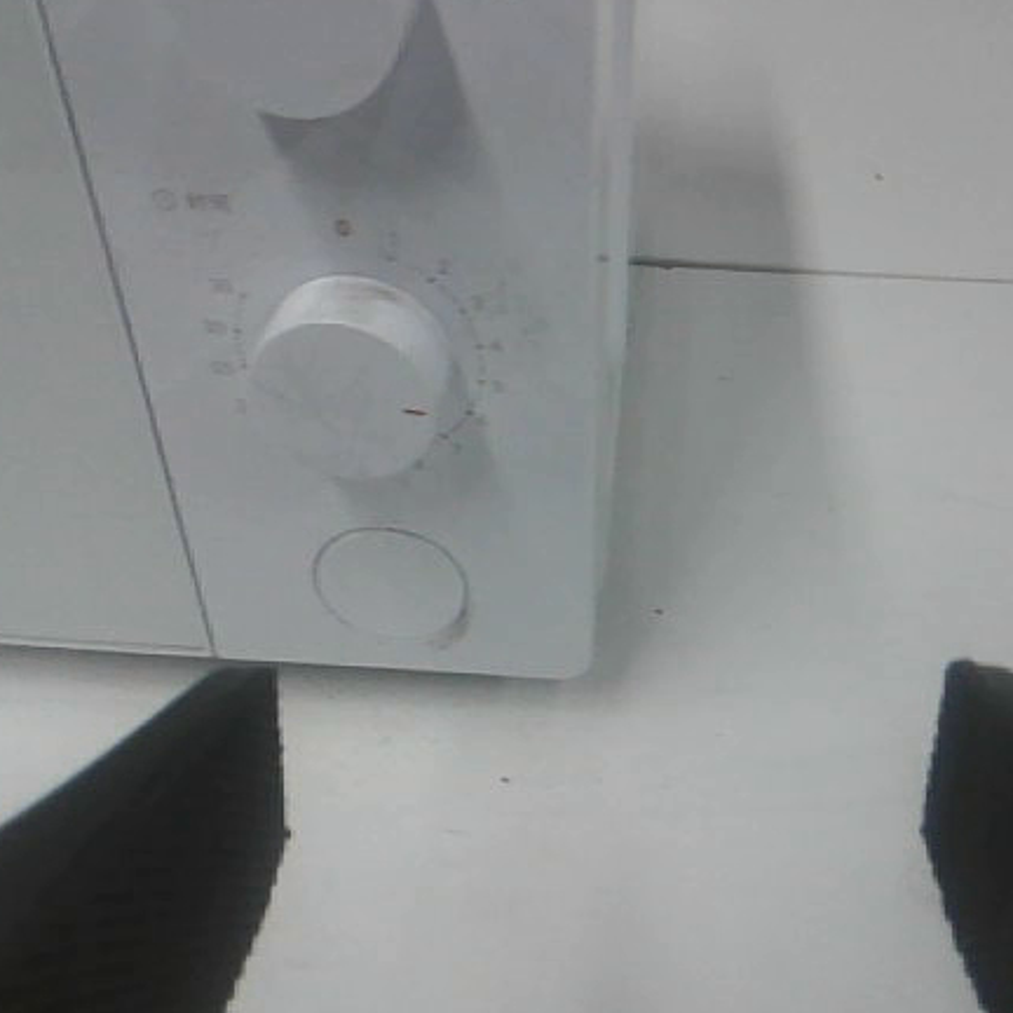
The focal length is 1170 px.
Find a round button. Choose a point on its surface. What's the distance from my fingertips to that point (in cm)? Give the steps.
Where the fingertips would meet: at (603, 751), depth ≈ 12.0 cm
Round button: at (392, 587), depth ≈ 27.2 cm
Forward = object depth - fingertip depth = 27.2 - 12.0 = 15.2 cm
Right of the fingertips ≈ -4.9 cm
Down from the fingertips ≈ 0.1 cm
Straight-line distance = sqrt(forward^2 + right^2 + down^2) = sqrt(15.2^2 + (-4.9)^2 + 0.1^2) = 16.0 cm
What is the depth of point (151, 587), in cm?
27.8
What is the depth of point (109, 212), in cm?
22.0
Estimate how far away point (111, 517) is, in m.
0.266
